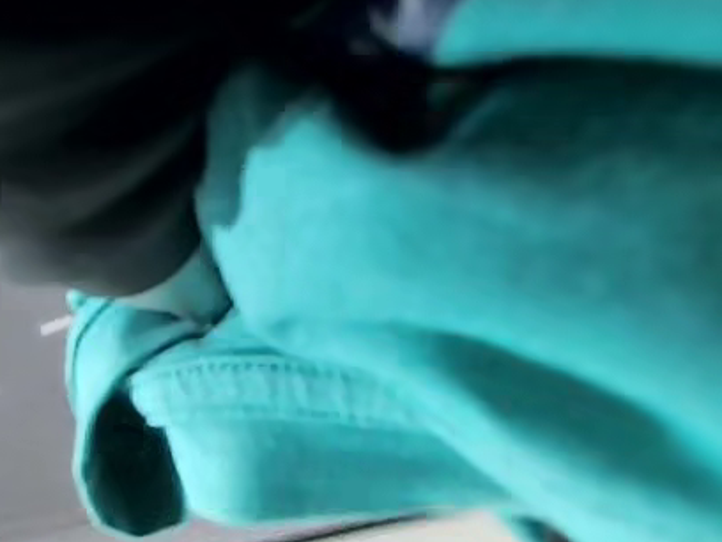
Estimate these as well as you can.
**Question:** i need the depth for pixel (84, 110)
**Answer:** 6.2 cm.

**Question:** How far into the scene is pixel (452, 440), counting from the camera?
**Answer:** 7.4 cm.

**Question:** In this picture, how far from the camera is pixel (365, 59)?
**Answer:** 6.8 cm.

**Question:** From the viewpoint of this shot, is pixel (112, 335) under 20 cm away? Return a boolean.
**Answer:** True

